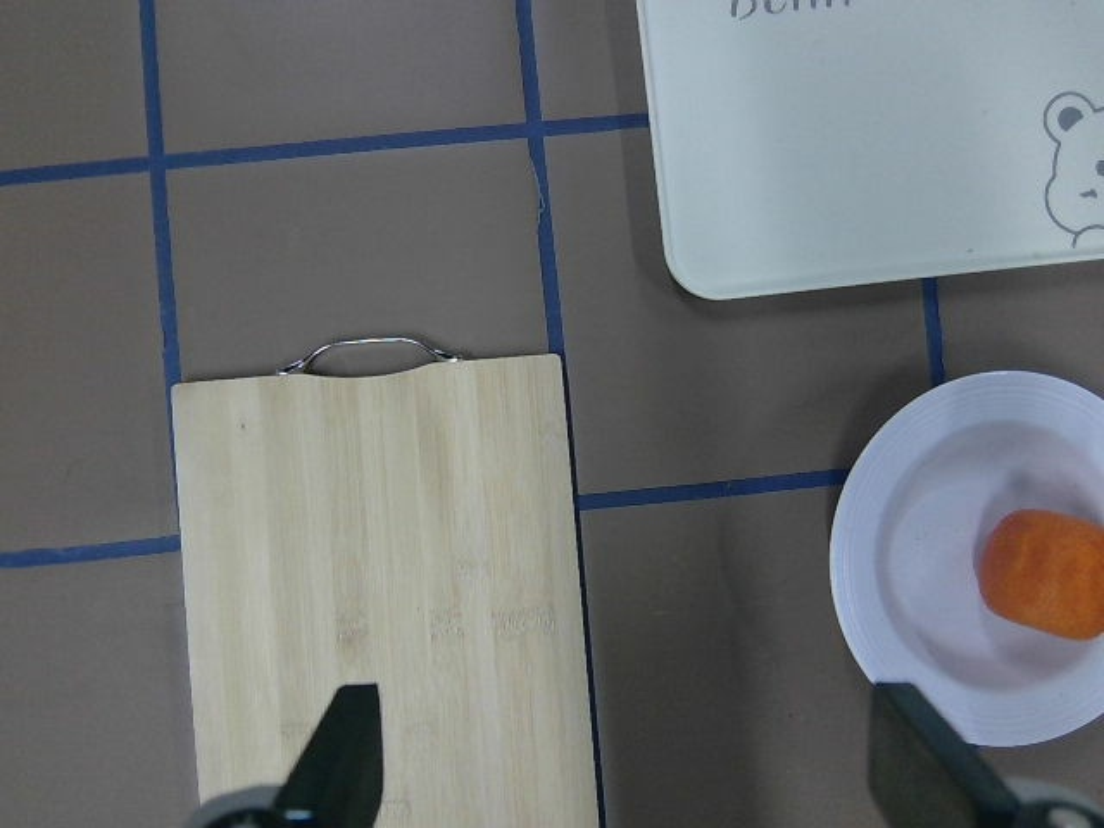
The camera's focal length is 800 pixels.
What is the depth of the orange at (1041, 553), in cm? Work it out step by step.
Physical span ≈ 7.0 cm
Edge pixels: (1041, 511), (1041, 628)
Span in the image = 628 - 511 = 117 px
Distance = focal length * physical span / span in the image = 800 * 7.0 / 117 = 47.9 cm
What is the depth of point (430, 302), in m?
0.509
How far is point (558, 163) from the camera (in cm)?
51.3
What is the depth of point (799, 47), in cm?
51.4
